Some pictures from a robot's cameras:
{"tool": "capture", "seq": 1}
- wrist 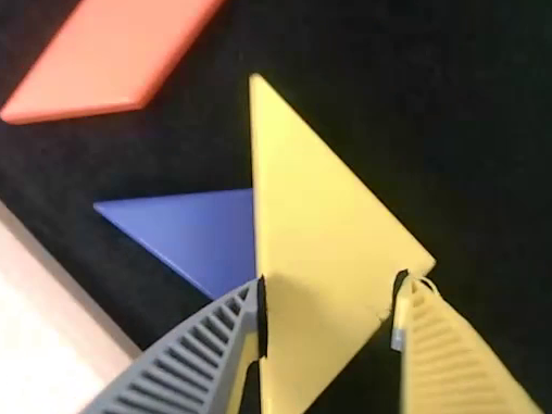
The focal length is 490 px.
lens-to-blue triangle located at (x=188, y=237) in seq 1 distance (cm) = 13.6
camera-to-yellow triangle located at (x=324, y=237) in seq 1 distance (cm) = 12.7
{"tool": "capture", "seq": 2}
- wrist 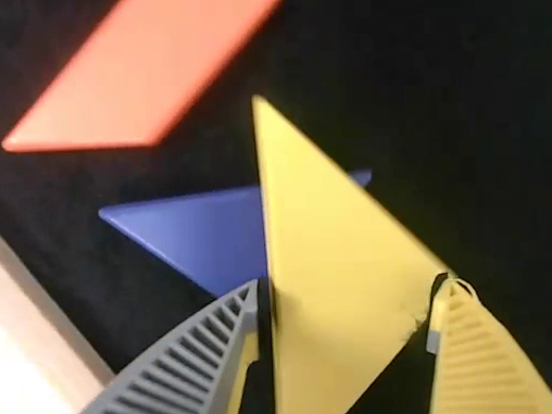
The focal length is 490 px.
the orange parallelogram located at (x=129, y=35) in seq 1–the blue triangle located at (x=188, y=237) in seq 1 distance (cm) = 5.6
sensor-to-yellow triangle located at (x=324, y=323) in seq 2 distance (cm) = 12.5
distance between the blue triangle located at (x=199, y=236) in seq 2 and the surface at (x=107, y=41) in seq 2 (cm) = 5.3
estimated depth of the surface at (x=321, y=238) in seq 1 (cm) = 12.7
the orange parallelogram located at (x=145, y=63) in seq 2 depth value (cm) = 12.4
